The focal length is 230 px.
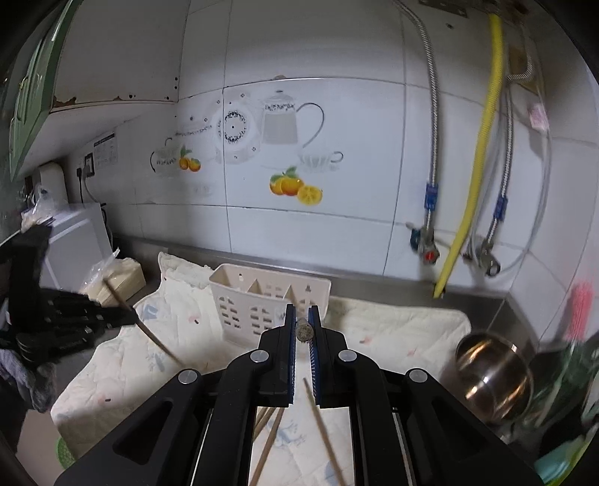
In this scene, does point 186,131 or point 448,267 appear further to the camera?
point 186,131

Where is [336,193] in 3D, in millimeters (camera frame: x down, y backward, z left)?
(-107, -392, -66)

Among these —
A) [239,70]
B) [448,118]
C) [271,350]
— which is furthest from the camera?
[239,70]

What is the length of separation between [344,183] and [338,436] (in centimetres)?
40.6

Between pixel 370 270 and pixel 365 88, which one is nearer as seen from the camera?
pixel 365 88

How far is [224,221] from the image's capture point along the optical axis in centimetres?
48.0

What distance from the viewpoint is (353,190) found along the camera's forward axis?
38.1 cm

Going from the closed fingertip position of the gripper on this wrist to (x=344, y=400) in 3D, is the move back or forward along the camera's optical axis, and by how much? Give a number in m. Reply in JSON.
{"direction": "back", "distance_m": 0.064}

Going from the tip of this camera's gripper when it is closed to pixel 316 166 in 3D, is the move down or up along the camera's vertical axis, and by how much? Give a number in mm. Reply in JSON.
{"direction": "up", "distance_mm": 189}

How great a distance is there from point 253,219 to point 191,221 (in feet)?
0.57

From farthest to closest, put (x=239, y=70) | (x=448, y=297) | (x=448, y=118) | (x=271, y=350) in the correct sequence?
(x=448, y=297), (x=239, y=70), (x=448, y=118), (x=271, y=350)

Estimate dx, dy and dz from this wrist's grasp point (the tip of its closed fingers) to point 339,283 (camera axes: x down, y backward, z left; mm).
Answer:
(20, -312, -78)

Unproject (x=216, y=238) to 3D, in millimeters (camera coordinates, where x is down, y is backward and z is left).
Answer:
(-36, -507, 189)

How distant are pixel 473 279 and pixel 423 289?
124mm

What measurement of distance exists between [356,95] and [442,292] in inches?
15.68

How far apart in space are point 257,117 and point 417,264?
409 millimetres

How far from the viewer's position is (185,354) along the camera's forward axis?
1.225 ft

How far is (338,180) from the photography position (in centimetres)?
38.0

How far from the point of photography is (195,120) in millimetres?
389

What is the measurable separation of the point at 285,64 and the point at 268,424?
58.7 cm

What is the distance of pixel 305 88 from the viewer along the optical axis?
31.9 cm

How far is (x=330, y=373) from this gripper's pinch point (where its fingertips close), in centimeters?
5.6

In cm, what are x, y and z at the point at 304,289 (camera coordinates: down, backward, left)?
(5.8, -38.2, -1.0)

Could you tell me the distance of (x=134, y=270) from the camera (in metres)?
0.53

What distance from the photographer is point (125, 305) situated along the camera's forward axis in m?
0.20

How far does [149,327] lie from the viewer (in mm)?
417
